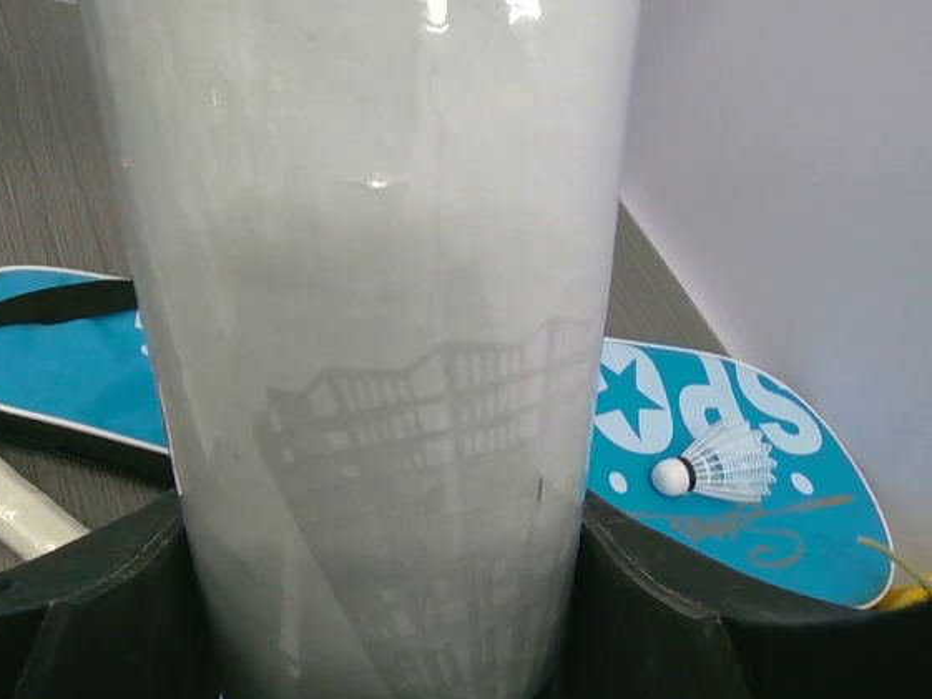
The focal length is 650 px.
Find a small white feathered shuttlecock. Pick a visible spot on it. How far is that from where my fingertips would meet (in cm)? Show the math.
Where the fingertips would meet: at (390, 476), depth ≈ 14.9 cm
Small white feathered shuttlecock: at (726, 465), depth ≈ 45.7 cm
Forward = object depth − fingertip depth = 45.7 − 14.9 = 30.8 cm
Right of the fingertips ≈ 23.2 cm
Down from the fingertips ≈ 3.0 cm
Straight-line distance = √(forward² + right² + down²) = √(30.8² + 23.2² + 3.0²) = 38.7 cm
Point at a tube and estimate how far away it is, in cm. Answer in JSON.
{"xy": [369, 186], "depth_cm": 6.0}
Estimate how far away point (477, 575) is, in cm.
8.3
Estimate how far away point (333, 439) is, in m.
0.071
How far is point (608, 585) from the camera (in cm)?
9.4
